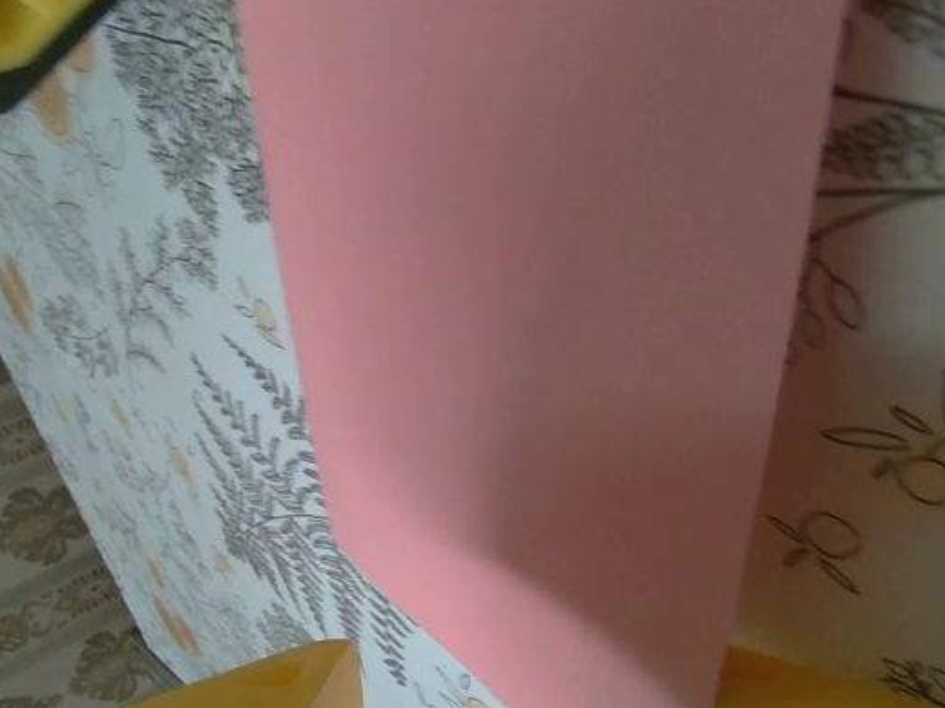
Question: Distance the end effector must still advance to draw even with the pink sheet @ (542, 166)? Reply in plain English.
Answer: To be level with the pink sheet, the gripper must still advance 0.8 centimetres.

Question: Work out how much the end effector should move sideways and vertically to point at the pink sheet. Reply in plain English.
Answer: Relative to where the gripper currently aims, the pink sheet lies 0.4 centimetres to the right and 6.2 centimetres up.

